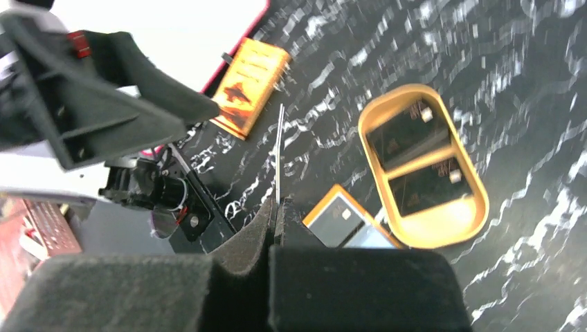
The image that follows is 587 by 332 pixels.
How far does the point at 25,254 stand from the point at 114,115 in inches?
33.59

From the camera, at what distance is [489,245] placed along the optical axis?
0.32m

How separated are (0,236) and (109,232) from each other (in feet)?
1.31

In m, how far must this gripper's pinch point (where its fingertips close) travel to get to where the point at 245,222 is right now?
0.36

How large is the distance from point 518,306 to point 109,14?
2.481ft

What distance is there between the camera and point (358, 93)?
17.82 inches

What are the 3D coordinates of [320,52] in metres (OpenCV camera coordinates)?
(0.046, -0.198, 0.510)

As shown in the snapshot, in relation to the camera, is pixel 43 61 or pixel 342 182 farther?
pixel 342 182

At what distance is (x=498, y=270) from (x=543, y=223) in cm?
6.5

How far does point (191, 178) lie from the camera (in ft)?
1.95

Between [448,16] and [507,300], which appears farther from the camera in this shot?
[448,16]

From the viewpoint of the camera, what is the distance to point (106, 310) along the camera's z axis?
0.03 metres

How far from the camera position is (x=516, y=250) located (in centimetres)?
30.7

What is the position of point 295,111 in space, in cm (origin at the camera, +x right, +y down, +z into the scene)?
(0.3, -9.8, 50.6)

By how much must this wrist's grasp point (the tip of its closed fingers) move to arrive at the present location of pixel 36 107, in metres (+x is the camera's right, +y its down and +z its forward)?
(-0.156, -0.057, 0.039)

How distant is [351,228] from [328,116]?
0.18 meters

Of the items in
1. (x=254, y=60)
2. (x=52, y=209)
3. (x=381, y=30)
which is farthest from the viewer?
(x=52, y=209)

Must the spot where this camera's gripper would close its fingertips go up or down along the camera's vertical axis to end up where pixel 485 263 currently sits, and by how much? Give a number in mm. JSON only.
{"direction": "down", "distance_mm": 83}

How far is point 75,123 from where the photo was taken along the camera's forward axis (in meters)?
0.20

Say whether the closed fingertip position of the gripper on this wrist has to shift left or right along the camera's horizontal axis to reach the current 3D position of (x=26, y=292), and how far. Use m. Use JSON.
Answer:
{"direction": "left", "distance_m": 0.020}

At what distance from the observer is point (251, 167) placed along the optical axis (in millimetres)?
523

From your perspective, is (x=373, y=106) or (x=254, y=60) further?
(x=254, y=60)

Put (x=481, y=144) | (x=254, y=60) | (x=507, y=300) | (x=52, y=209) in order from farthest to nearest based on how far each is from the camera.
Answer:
(x=52, y=209), (x=254, y=60), (x=481, y=144), (x=507, y=300)

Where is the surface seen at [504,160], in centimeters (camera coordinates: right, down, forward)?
(23.6, -1.0, 33.3)

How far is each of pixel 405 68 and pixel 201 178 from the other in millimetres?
407

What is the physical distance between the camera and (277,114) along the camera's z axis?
1.722ft

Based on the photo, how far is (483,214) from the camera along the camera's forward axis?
12.59 inches
